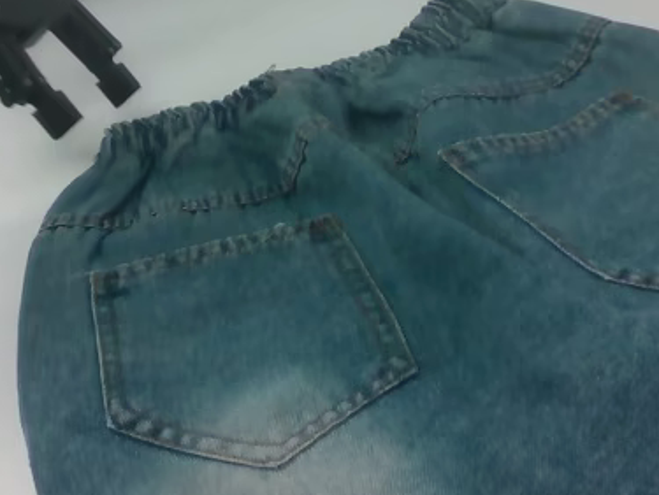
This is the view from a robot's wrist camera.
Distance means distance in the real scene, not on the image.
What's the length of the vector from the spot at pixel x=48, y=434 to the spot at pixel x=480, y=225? About 7.9 in, straight-line.
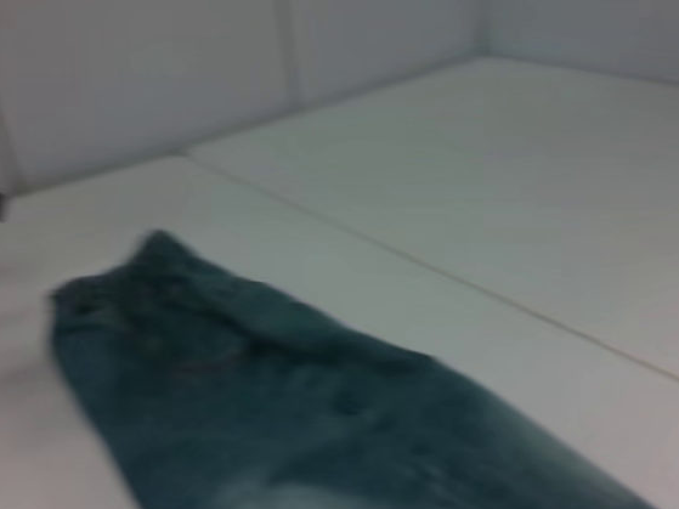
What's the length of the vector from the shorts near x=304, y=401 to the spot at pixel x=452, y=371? About 3.7 in, straight-line.
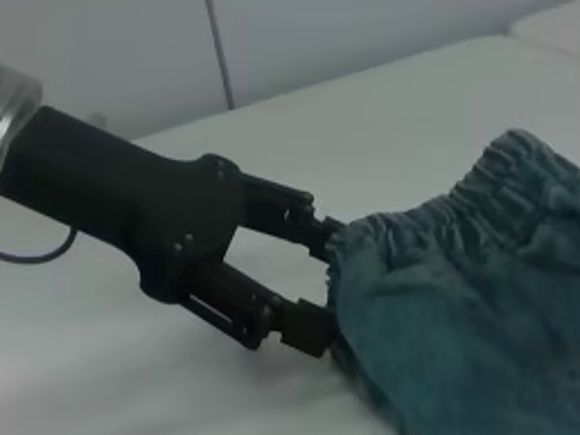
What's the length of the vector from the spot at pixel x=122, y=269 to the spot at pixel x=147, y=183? About 7.4 in, straight-line.
